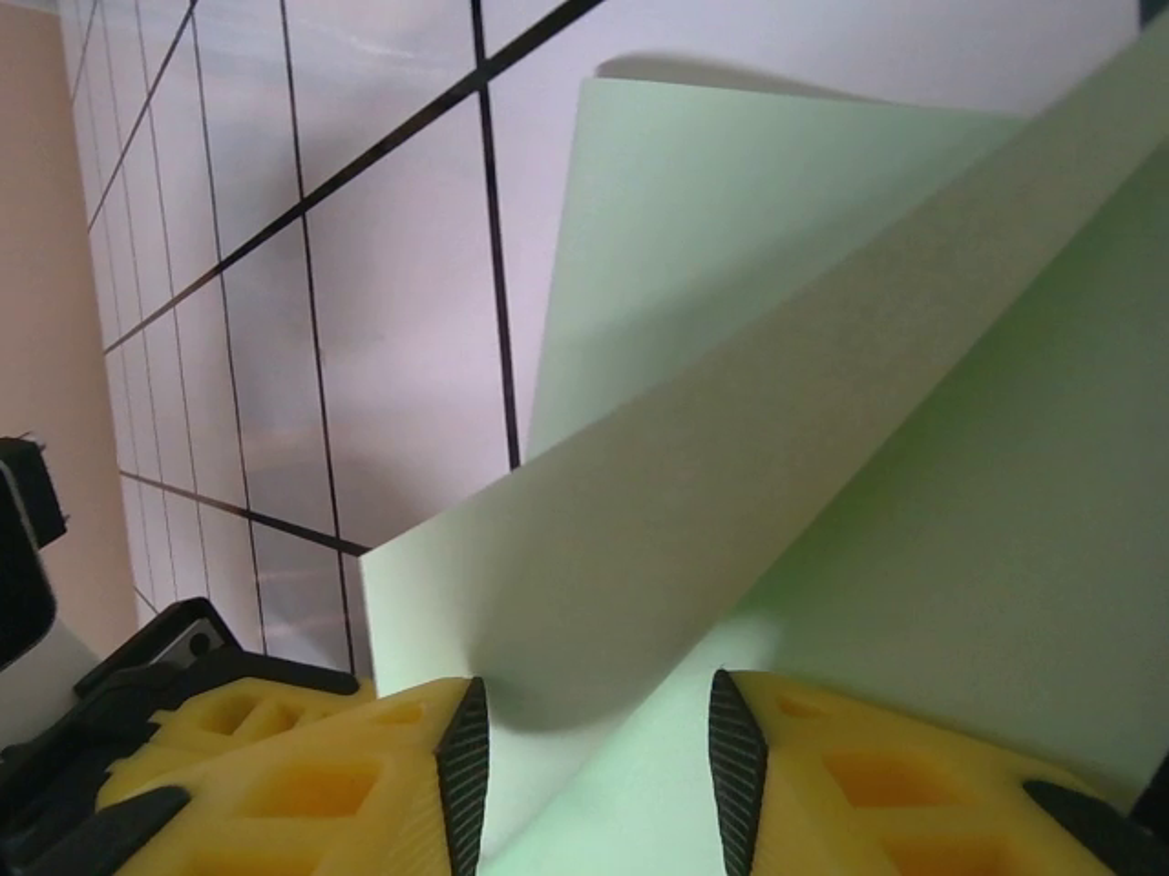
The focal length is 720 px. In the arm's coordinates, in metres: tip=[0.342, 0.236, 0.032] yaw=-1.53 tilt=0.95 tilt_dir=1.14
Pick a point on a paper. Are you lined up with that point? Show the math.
Paper: at (567, 584)
Spot straight below the gripper: (661, 688)
Gap right in the image: about -0.008 m
Gap up in the image: about 0.014 m
Image right, in the arm's axes = (cos(yaw), sin(yaw)) = (cos(-1.53), sin(-1.53)) = (0.041, -0.999)
Image up, in the arm's axes = (-sin(yaw), cos(yaw)) = (0.999, 0.041)
Move = gap right * image right + gap up * image up = -0.008 * (0.041, -0.999) + 0.014 * (0.999, 0.041) = (0.014, 0.009) m
Target = tip + move = (0.342, 0.236) + (0.014, 0.009) = (0.356, 0.245) m
Length of the move = sqrt(0.014^2 + 0.009^2) = 0.017 m
Lined up (within 0.02 m)? 0.017 < 0.02, so yes
